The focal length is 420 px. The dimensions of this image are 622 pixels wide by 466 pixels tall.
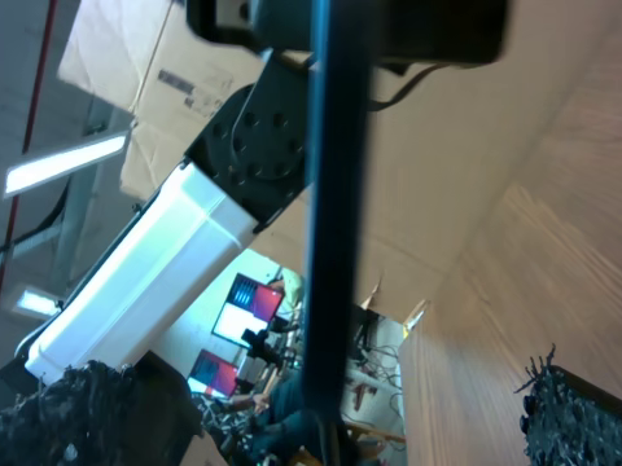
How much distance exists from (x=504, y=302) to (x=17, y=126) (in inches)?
157.62

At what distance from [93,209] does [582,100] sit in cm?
404.3

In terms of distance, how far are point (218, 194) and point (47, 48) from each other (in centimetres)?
391.3

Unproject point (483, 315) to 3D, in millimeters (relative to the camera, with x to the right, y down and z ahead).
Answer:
(260, 124, 619)

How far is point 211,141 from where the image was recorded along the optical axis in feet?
0.707

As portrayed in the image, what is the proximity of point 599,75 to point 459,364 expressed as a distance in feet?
1.650

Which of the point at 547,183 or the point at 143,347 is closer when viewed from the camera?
the point at 143,347

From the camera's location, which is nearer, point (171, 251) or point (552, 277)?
point (171, 251)

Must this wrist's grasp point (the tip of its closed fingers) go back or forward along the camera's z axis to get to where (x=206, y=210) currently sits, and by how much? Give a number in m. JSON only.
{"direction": "forward", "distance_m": 0.134}

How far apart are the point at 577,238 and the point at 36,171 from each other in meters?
3.093

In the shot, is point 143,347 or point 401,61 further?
point 143,347

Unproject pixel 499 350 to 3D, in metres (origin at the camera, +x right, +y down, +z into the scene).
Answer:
(0.250, 0.155, 0.543)

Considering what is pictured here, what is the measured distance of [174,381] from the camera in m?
0.346

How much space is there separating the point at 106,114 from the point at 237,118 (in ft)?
12.696

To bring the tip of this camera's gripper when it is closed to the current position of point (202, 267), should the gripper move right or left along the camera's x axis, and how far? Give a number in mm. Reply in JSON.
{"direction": "left", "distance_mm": 66}

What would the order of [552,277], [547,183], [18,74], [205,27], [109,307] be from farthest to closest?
[18,74] > [547,183] > [552,277] > [109,307] > [205,27]

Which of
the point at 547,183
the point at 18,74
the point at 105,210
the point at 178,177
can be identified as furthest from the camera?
the point at 105,210

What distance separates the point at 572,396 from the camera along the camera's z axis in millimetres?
77

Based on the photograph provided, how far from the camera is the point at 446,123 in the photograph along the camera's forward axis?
740 millimetres

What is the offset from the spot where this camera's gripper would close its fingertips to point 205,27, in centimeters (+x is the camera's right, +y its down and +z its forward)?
(-4.0, -10.3, 4.6)

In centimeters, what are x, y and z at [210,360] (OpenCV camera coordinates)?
(-87.6, 112.0, 373.6)

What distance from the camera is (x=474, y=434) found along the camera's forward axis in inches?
19.98

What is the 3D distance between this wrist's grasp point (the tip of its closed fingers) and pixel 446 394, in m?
0.593

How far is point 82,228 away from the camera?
3.960 meters

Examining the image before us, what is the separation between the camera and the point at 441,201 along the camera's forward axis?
0.788 m

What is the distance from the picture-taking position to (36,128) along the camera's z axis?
353.5 cm

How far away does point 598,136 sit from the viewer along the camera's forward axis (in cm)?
55.9
